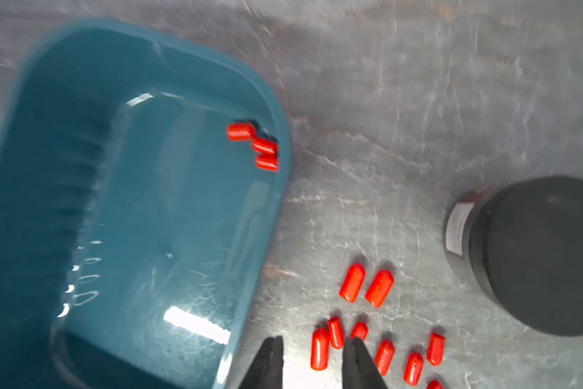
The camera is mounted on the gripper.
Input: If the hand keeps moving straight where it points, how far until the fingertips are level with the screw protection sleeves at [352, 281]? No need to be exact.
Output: 8 cm along the approach axis.
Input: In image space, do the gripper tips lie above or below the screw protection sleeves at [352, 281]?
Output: The gripper tips appear below the screw protection sleeves at [352, 281] in the photo.
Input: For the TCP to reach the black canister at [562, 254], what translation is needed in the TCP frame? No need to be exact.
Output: Move the gripper 11 cm right, 1 cm up and 4 cm forward.
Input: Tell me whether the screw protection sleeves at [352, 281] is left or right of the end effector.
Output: Hmm, right.
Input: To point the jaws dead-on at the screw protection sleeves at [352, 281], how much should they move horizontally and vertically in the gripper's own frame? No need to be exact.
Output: The alignment correction needed for the screw protection sleeves at [352, 281] in the gripper's frame is 3 cm right and 5 cm down.
